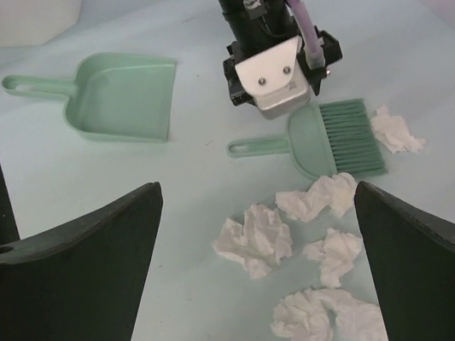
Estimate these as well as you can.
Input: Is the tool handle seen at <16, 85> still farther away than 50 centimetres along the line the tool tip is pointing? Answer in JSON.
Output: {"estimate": false}
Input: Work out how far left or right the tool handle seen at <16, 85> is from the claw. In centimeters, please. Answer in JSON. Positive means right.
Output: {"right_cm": -31.2}
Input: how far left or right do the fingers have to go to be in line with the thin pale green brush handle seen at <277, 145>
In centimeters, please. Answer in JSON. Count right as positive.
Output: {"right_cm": 2.2}
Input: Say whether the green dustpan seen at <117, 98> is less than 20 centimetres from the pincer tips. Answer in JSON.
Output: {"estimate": false}
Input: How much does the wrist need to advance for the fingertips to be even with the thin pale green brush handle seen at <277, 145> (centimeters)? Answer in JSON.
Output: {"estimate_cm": 20.1}
